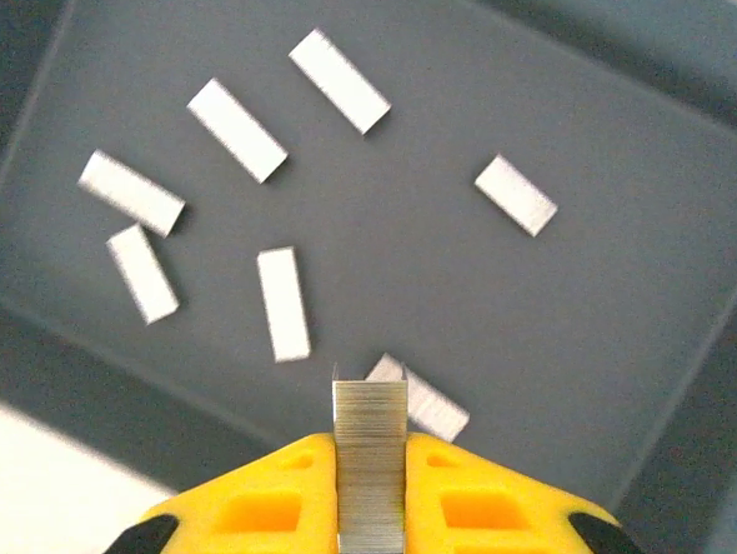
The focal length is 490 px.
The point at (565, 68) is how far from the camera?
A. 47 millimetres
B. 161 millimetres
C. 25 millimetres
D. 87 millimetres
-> B. 161 millimetres
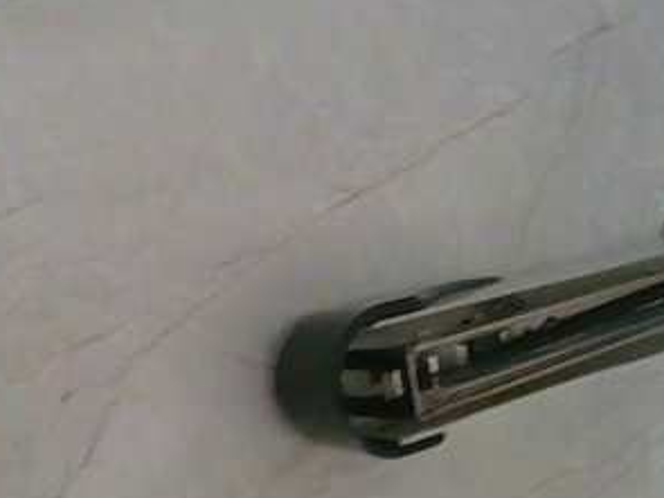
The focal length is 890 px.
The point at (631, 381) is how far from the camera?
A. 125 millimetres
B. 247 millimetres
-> B. 247 millimetres
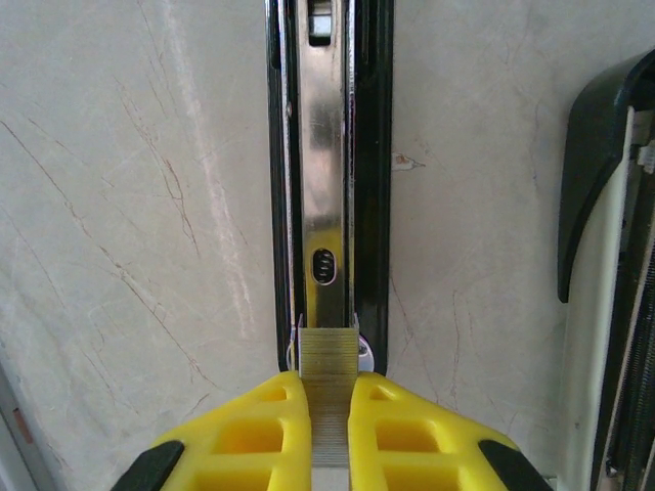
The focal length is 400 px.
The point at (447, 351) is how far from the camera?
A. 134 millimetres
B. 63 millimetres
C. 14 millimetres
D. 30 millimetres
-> A. 134 millimetres
